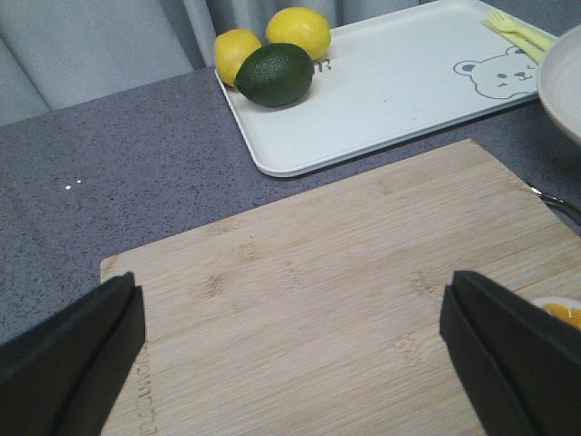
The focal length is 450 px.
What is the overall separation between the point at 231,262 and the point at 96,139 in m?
0.268

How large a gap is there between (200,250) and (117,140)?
0.221 m

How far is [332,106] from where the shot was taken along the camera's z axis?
1.587ft

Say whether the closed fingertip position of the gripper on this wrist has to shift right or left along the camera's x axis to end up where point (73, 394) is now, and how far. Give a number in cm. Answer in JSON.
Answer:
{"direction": "left", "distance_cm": 4.0}

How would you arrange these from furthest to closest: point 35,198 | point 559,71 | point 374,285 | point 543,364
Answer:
1. point 35,198
2. point 559,71
3. point 374,285
4. point 543,364

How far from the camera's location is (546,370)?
7.5 centimetres

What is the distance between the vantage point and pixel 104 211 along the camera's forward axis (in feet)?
1.343

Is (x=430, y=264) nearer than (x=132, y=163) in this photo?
Yes

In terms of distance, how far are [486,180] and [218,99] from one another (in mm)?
314

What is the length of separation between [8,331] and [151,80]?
14.08 inches

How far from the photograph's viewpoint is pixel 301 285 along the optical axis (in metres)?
0.305

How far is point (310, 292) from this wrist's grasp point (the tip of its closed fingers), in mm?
187

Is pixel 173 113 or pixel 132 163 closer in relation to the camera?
pixel 132 163

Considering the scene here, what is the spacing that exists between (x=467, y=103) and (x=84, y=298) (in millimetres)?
439

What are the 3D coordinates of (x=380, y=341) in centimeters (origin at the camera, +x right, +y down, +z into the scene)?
(5.4, 8.5, 26.9)

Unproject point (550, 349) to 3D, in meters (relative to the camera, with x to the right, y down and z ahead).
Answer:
(0.043, 0.025, 0.075)

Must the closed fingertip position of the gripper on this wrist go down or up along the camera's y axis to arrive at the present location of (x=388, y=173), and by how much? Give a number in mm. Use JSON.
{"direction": "up", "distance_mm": 55}

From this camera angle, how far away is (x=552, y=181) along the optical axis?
0.367 metres

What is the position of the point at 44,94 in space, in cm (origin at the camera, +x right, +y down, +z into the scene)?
(-30.1, -12.8, 55.0)

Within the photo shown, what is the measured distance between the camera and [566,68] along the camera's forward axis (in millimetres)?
375

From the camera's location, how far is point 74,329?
8.6 centimetres

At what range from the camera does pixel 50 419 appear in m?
0.076

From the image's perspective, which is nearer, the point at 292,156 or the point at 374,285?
the point at 374,285

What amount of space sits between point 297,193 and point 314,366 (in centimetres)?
16.9

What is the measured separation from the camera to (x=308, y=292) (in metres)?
0.300

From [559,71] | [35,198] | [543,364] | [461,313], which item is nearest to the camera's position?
[543,364]

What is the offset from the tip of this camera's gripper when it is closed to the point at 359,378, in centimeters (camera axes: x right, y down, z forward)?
(3.9, 6.8, 13.8)
